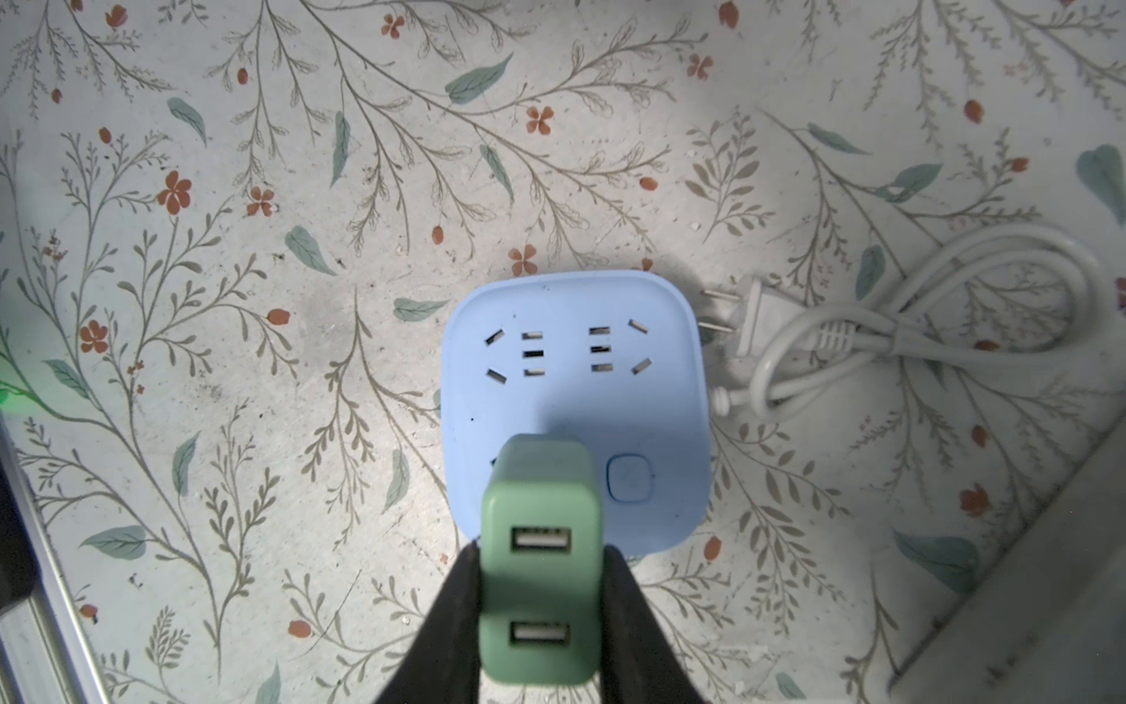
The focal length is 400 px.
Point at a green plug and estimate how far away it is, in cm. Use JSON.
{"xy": [541, 507], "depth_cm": 8.0}
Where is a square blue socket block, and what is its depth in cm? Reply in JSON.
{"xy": [569, 353], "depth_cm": 14.6}
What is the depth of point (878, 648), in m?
0.158
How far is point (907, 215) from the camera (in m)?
0.168
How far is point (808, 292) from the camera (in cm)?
17.0
